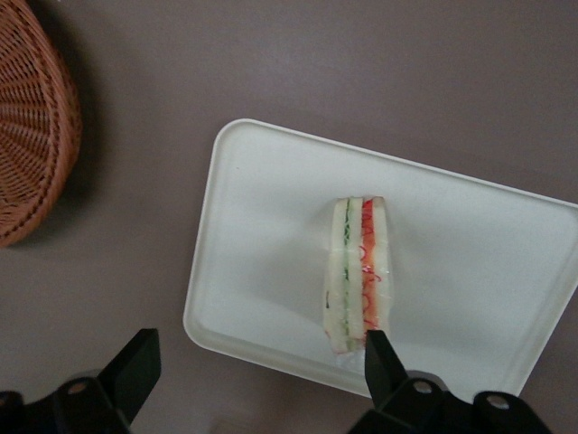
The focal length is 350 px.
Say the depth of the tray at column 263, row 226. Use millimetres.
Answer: The camera is 373 millimetres from the tray at column 263, row 226.
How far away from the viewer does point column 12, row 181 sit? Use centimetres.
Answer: I'd say 38.5 centimetres.
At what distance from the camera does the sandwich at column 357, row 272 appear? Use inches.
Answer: 12.4 inches.
